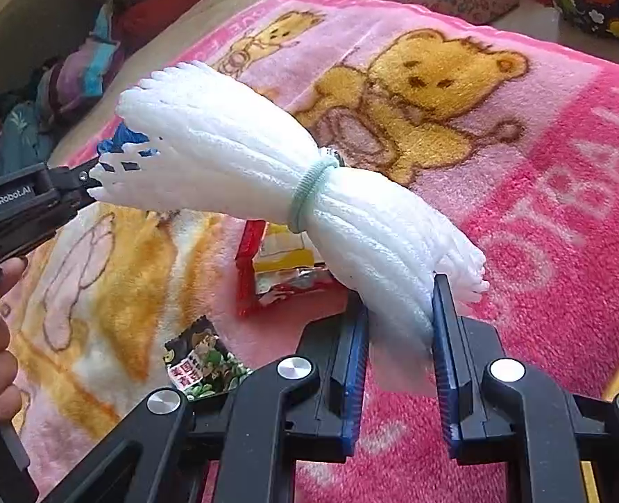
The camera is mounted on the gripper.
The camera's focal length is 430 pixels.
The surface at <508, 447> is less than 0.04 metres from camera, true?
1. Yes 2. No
2. No
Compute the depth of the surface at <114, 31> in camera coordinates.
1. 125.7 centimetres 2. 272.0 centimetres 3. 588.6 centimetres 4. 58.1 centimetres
1. 125.7 centimetres
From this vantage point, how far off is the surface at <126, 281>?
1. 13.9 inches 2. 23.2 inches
1. 13.9 inches
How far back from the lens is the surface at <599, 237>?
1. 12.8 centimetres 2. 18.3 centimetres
2. 18.3 centimetres
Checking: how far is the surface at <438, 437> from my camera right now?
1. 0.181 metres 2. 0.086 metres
1. 0.181 metres
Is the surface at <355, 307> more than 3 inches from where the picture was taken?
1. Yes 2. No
1. Yes
